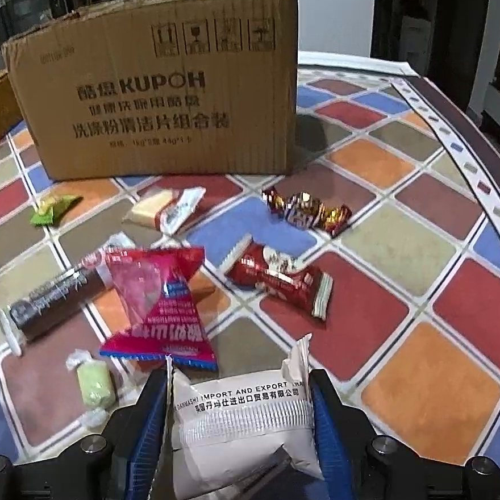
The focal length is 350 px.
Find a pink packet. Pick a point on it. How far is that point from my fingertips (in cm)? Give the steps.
Where the fingertips would meet: pixel (241, 380), depth ≈ 12.9 cm
Pink packet: pixel (149, 278), depth ≈ 17.3 cm
Ahead = object depth − fingertip depth = 17.3 − 12.9 = 4.4 cm
Right of the fingertips ≈ -4.6 cm
Down from the fingertips ≈ -3.9 cm
Distance = √(ahead² + right² + down²) = √(4.4² + (-4.6)² + (-3.9)²) = 7.5 cm
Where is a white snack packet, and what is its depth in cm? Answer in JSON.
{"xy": [231, 429], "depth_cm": 9.0}
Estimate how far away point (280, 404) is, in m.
0.09
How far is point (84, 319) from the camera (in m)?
0.20
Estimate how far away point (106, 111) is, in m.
0.23
